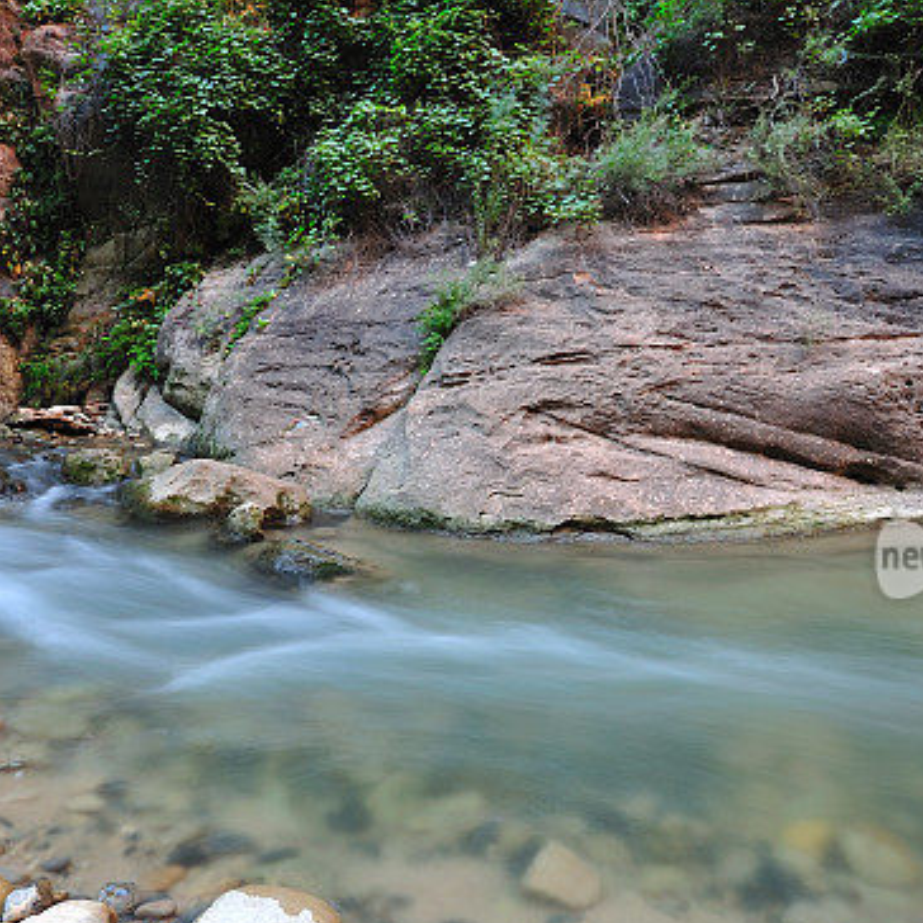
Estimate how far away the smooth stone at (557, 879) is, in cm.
160.8
